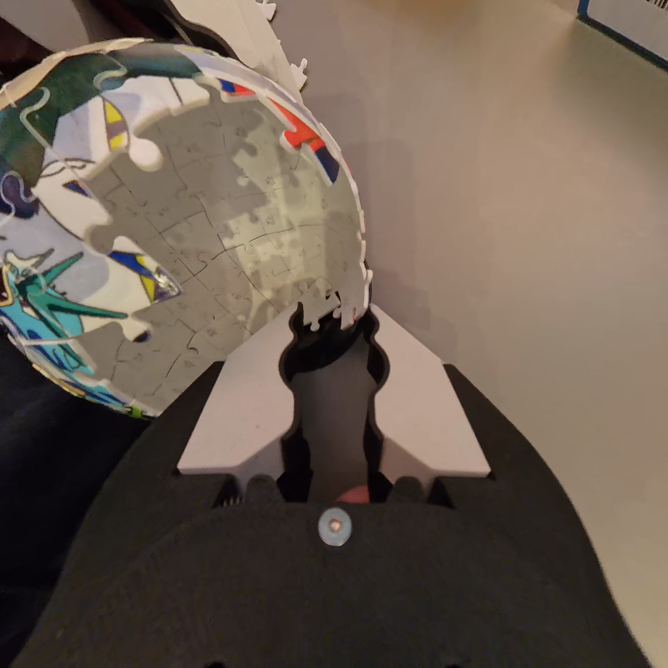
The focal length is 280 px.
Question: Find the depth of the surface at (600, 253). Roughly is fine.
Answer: approximately 11 centimeters

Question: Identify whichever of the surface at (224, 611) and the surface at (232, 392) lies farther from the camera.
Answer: the surface at (232, 392)

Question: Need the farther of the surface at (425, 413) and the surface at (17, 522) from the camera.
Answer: the surface at (17, 522)

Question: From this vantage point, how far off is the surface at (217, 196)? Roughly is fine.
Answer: approximately 8 centimeters

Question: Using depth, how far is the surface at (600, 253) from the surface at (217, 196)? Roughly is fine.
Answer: approximately 14 centimeters

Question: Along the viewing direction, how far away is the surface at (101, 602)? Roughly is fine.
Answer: approximately 4 centimeters

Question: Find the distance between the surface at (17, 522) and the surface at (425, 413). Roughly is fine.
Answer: approximately 18 centimeters

